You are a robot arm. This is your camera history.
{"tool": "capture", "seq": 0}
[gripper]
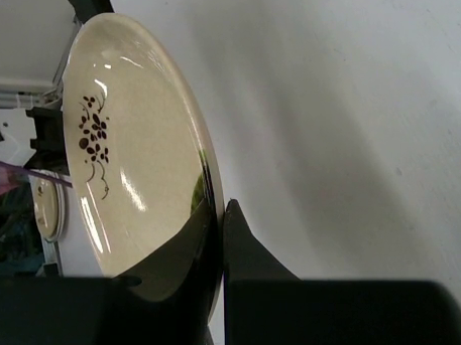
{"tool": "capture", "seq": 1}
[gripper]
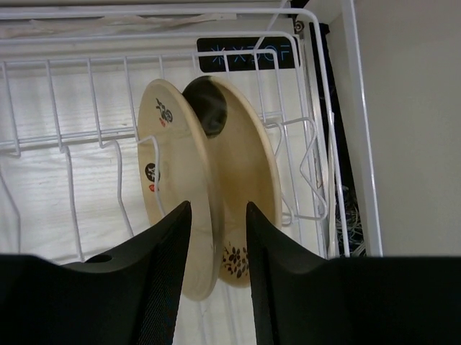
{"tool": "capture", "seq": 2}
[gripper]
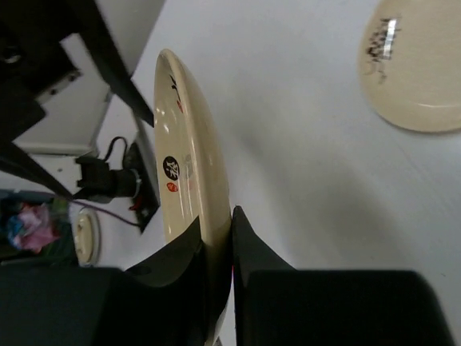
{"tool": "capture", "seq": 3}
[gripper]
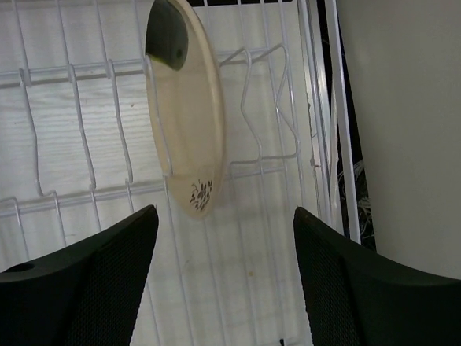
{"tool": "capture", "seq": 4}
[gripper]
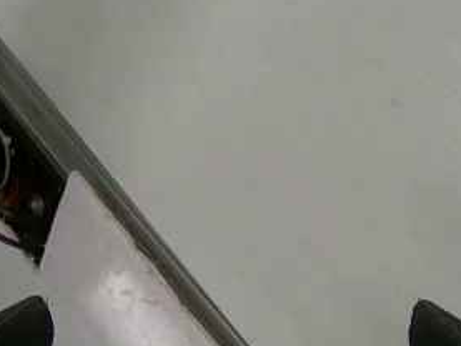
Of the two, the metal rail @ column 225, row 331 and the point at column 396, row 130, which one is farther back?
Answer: The metal rail @ column 225, row 331
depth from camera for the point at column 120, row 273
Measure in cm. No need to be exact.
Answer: Approximately 54 centimetres
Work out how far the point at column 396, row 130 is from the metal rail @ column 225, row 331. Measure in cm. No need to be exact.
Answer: Approximately 20 centimetres
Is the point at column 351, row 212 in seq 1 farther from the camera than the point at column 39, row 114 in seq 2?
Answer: Yep
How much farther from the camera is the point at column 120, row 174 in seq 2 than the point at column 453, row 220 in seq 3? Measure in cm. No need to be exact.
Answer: 42 centimetres
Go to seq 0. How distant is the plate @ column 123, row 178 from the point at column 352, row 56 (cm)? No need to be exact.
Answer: Approximately 21 centimetres
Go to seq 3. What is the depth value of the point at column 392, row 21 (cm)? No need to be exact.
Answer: Approximately 27 centimetres
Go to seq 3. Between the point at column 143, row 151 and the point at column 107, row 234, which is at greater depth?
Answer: The point at column 143, row 151
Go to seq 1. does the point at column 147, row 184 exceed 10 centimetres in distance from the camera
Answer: Yep
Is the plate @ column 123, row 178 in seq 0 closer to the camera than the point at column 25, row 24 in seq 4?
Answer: Yep
